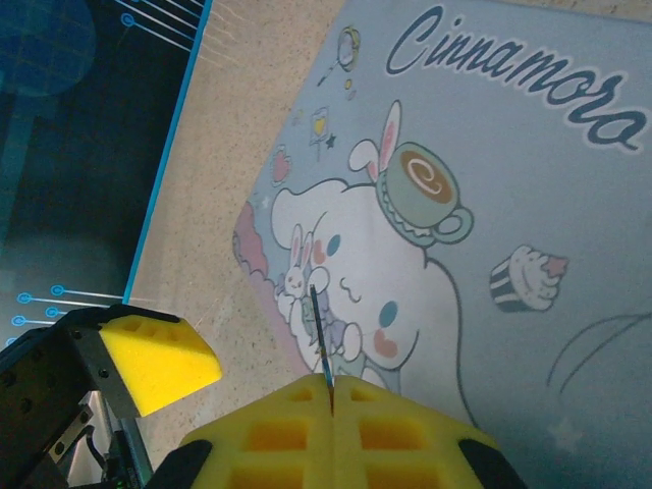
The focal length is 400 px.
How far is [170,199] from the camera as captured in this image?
1.808ft

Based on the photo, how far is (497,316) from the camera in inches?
3.42

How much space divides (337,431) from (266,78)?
0.38 m

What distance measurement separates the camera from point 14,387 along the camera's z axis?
17.3 centimetres

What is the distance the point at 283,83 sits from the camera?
0.35m

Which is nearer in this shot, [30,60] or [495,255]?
[495,255]

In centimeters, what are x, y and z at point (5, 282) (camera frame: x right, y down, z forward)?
(-48.1, 5.1, 58.9)

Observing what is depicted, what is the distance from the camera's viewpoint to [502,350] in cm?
8.4

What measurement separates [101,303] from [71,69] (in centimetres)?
36.7

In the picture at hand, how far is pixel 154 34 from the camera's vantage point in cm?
62.2

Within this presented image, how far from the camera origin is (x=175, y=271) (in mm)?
475

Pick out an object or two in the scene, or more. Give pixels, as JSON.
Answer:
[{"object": "key", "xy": [320, 336]}]

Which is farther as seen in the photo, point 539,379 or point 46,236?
point 46,236

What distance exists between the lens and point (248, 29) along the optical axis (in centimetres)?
44.8

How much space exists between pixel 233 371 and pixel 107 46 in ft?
1.79

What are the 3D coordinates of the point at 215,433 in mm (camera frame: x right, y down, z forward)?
(-19, 31, 66)
